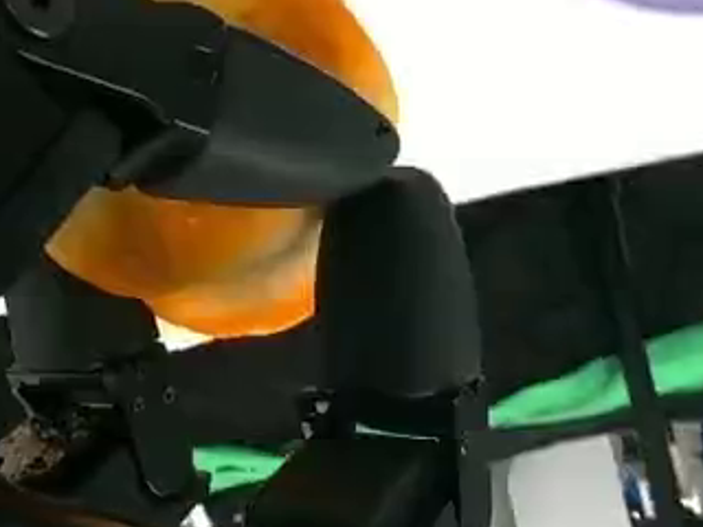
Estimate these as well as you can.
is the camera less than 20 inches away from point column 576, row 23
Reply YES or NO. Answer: YES
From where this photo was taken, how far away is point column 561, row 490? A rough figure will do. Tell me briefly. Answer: About 91 inches from the camera.
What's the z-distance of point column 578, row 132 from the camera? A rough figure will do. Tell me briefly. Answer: Close to 16 inches.
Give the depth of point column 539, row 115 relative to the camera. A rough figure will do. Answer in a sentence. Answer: It's about 15 inches away.
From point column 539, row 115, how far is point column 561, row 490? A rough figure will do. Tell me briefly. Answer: roughly 83 inches
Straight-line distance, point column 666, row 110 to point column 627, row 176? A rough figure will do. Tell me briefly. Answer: Just about 15 inches.
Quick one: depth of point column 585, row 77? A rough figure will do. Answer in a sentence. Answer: It's about 14 inches away.
